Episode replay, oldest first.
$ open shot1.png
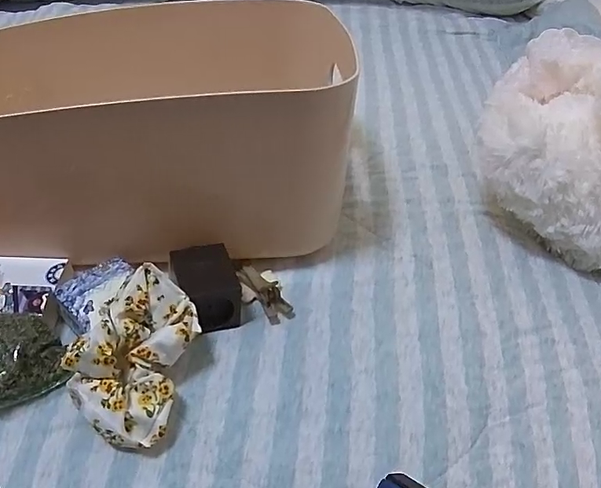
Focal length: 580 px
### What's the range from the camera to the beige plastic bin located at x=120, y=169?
29.3 cm

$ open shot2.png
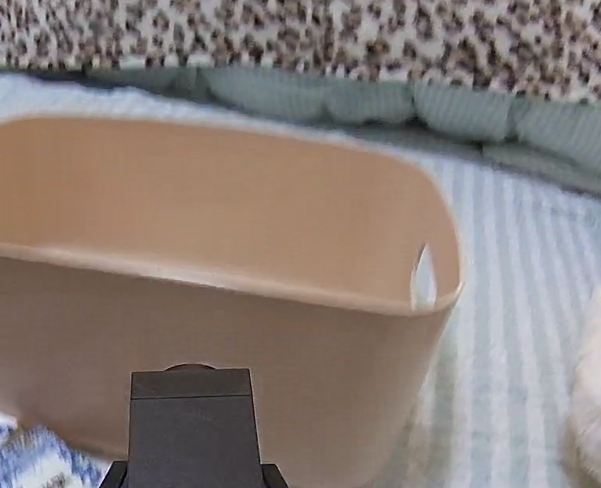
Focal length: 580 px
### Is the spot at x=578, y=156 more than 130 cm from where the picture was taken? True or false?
False

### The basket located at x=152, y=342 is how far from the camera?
21.1 cm

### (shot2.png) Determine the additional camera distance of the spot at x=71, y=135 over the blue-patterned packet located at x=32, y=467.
15.8 cm

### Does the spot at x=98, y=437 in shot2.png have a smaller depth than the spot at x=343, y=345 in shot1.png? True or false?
True

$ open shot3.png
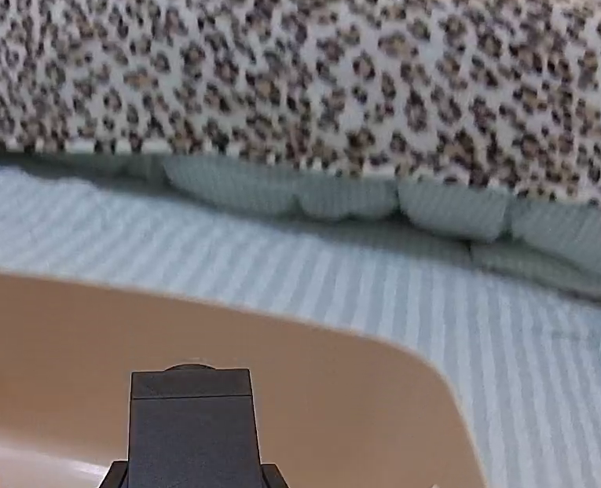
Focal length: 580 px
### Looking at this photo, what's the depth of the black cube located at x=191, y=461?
11.1 cm

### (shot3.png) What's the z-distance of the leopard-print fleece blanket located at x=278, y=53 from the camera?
61.3 cm

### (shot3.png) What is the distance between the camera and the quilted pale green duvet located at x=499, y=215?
67.2 cm

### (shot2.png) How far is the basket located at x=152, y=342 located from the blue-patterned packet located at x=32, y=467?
8.6 cm

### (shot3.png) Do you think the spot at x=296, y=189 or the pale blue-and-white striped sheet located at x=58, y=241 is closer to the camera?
The pale blue-and-white striped sheet located at x=58, y=241

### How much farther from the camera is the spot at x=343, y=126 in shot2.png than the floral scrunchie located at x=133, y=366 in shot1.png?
55.2 cm

